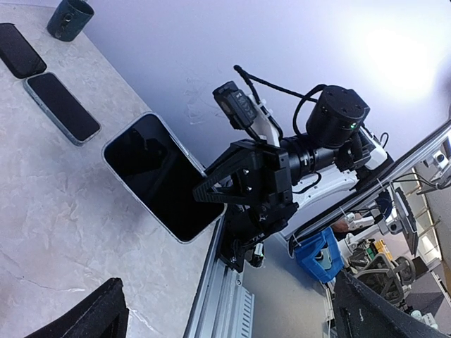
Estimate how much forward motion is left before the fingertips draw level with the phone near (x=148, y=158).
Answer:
170 mm more.
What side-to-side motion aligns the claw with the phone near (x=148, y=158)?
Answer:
Roughly 82 mm to the left.
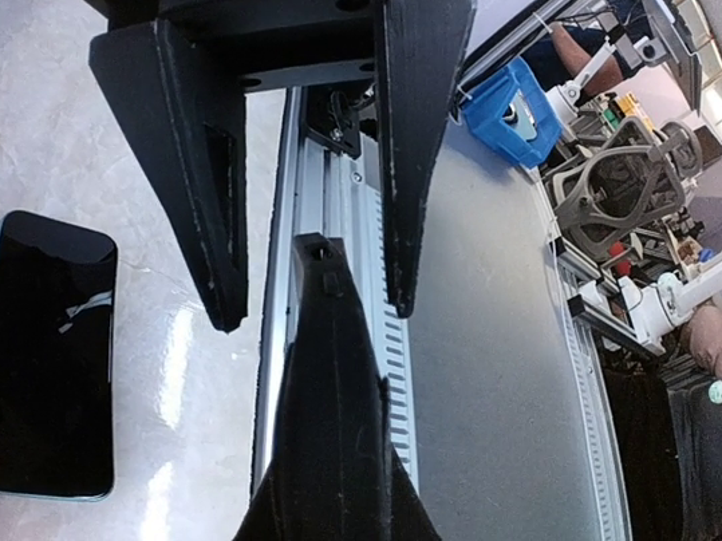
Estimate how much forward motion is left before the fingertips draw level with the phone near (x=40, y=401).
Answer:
66 mm more.
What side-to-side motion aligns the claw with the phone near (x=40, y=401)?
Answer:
Roughly 135 mm to the left.
